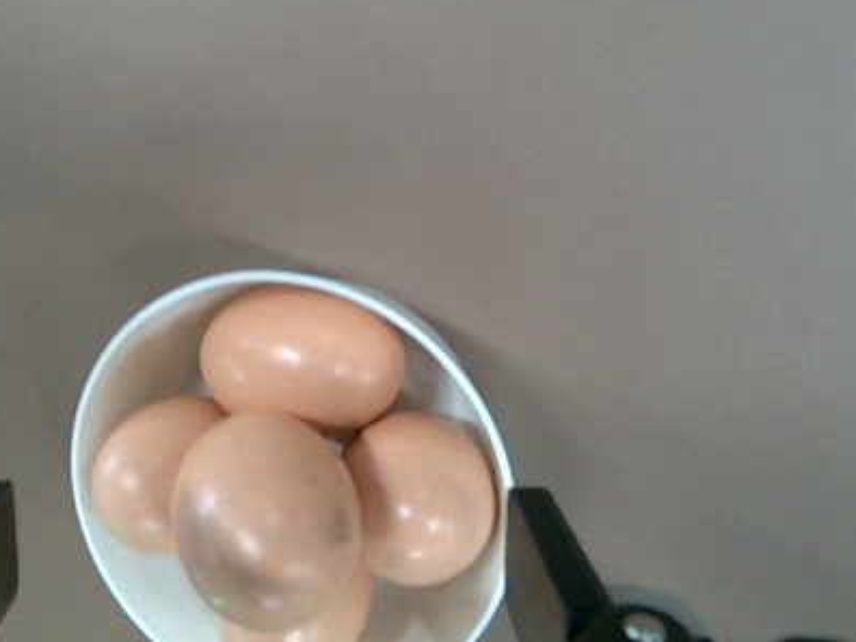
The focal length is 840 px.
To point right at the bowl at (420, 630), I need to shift 4 centimetres right and 6 centimetres down.
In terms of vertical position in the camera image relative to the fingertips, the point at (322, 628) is further down.
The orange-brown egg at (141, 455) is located 7 centimetres from the end effector's fingertips.
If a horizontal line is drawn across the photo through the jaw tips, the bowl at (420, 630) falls below it.
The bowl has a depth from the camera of 22 centimetres.
